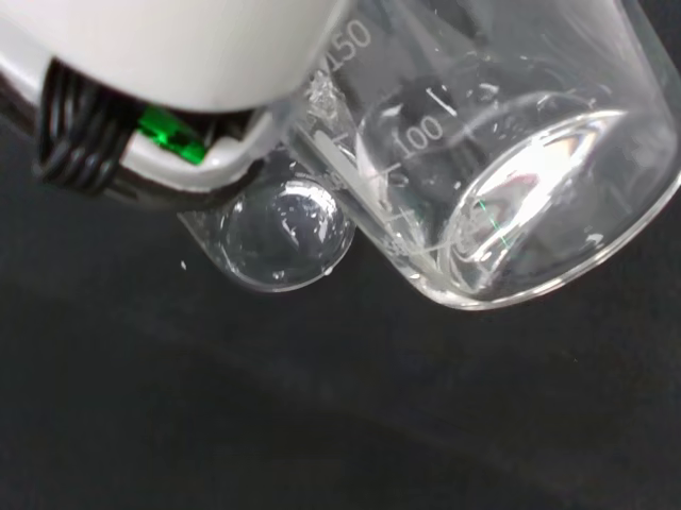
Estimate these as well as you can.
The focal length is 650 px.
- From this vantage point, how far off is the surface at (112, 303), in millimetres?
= 266
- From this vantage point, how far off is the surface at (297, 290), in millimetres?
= 257
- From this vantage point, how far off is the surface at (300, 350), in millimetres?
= 245
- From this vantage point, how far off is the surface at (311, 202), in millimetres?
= 270
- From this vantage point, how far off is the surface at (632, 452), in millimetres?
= 212
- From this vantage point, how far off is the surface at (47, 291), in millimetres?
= 273
